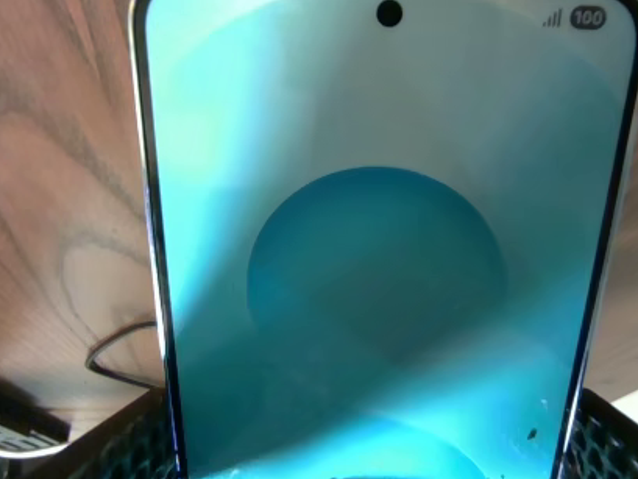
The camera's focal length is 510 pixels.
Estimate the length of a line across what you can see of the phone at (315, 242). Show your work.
Real size ~ 7.0 cm
Edges: (152, 242), (609, 242)
Size in pixels = 609 - 152 = 457 px
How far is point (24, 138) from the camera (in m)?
0.20
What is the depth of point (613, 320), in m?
0.43
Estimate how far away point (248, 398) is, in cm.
8.7
